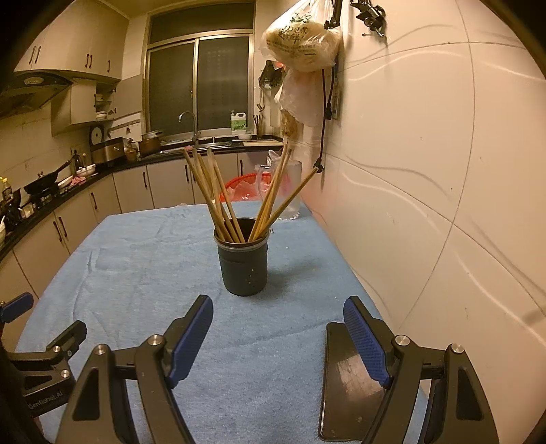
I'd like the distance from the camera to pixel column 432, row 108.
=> 22 centimetres.
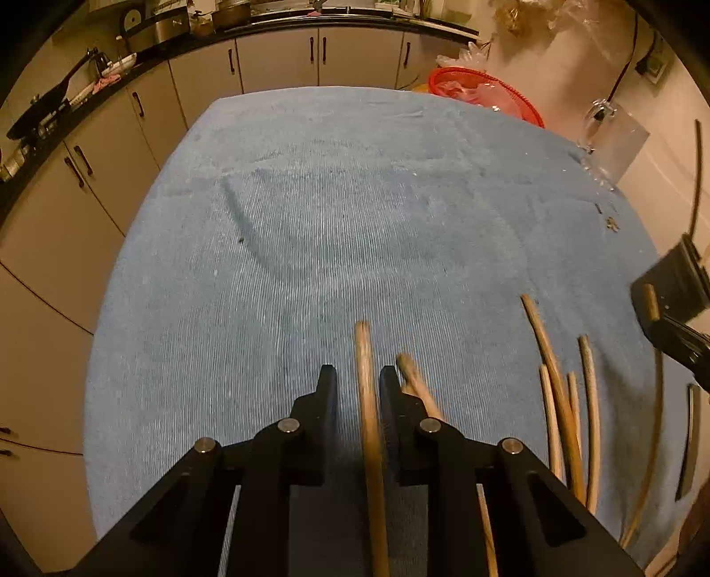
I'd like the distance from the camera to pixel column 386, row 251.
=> 16 centimetres.
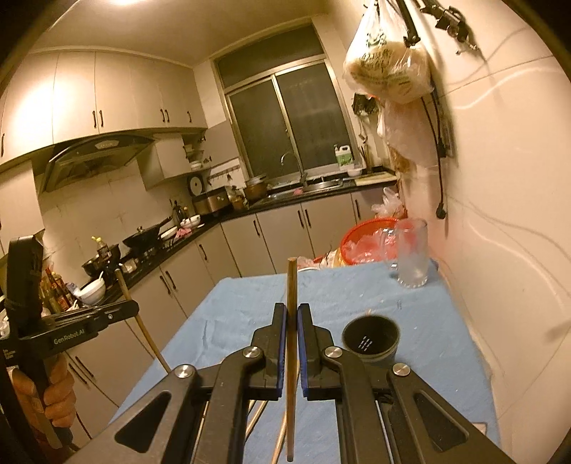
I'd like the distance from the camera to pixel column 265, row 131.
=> 196 centimetres.
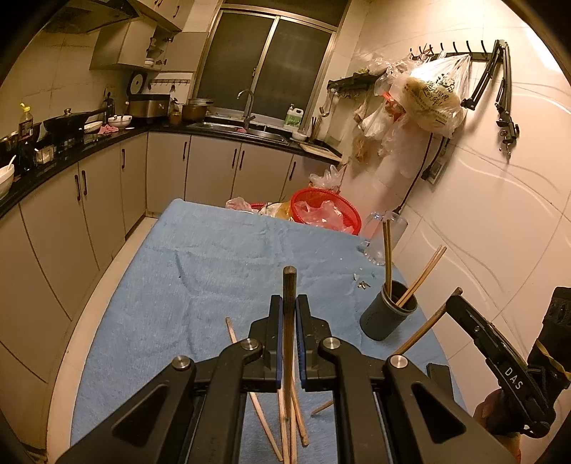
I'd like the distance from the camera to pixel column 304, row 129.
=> 184 centimetres.
